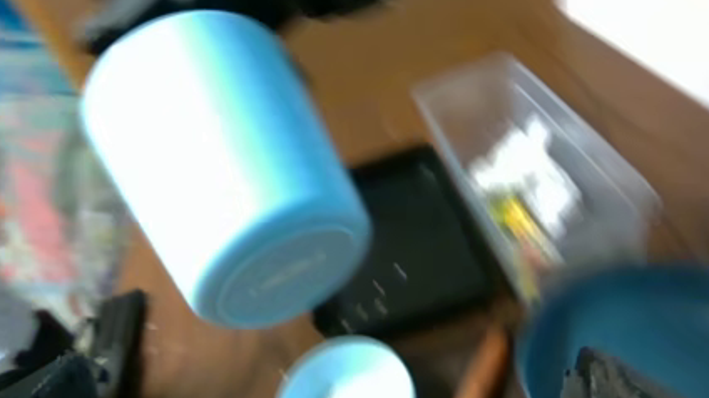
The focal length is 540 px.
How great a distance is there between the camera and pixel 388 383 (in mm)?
478

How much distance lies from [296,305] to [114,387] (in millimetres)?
486

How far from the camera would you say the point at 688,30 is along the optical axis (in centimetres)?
64.8

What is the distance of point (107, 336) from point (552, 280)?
0.497 m

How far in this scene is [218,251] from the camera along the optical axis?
13.8 centimetres

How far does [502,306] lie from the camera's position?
20.89 inches

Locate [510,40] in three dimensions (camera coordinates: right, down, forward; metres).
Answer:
(0.264, -0.269, 0.939)

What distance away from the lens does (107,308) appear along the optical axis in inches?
26.30

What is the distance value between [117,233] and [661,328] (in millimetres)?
951

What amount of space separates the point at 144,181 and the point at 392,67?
2.808 feet

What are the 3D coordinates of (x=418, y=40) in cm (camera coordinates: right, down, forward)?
(11.0, -27.4, 94.9)

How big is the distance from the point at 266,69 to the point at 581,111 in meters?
0.655

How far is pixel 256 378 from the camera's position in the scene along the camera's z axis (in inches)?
22.01

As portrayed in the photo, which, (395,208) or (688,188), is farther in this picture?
(395,208)

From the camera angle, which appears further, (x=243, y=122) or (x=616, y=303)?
(x=616, y=303)

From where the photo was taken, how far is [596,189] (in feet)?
1.822

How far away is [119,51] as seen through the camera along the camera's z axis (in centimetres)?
16.2

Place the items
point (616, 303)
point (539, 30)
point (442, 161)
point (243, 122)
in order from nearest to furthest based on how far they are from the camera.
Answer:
point (243, 122) → point (616, 303) → point (442, 161) → point (539, 30)

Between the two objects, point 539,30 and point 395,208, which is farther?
point 539,30

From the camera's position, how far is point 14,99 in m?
0.886

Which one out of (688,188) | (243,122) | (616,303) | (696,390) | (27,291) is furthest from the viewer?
(27,291)

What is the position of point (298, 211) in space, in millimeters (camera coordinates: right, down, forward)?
(-15, 3, 141)

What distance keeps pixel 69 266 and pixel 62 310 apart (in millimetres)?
129
